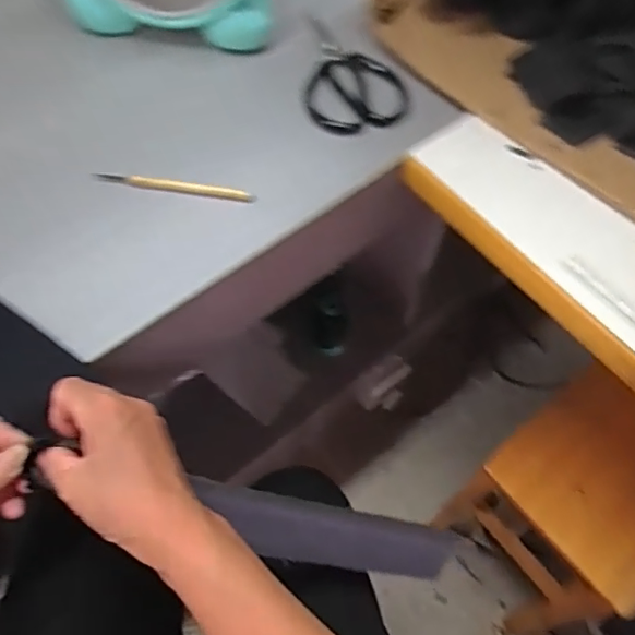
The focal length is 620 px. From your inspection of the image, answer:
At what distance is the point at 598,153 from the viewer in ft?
1.92

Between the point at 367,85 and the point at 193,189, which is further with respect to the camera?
the point at 367,85

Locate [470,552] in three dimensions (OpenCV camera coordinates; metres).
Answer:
(0.266, 0.408, 1.080)

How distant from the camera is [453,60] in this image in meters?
0.66

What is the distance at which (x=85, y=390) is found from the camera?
0.39 metres

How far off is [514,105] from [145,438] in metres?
0.47

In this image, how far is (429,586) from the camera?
108.4 centimetres

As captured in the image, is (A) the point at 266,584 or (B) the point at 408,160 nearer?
(A) the point at 266,584

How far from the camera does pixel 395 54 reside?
660mm

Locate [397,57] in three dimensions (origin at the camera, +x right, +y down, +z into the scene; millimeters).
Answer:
(85, -275, 659)

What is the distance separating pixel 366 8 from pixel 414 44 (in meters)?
0.06

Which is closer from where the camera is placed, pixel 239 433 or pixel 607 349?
pixel 607 349

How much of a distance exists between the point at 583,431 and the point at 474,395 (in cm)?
43.4

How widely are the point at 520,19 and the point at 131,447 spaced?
23.61 inches

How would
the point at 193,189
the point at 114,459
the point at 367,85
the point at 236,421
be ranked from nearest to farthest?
the point at 114,459 → the point at 193,189 → the point at 367,85 → the point at 236,421

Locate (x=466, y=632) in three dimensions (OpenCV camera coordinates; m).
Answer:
(0.253, 0.535, 1.058)

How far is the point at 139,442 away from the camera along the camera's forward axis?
36.8 cm

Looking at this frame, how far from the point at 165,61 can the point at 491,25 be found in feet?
1.18

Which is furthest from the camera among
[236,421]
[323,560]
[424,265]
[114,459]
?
[236,421]

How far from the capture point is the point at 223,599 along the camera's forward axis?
0.33 m

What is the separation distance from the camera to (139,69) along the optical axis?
670mm

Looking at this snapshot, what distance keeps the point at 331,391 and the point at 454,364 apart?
16.56 inches

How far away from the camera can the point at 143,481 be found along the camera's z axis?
1.169 ft
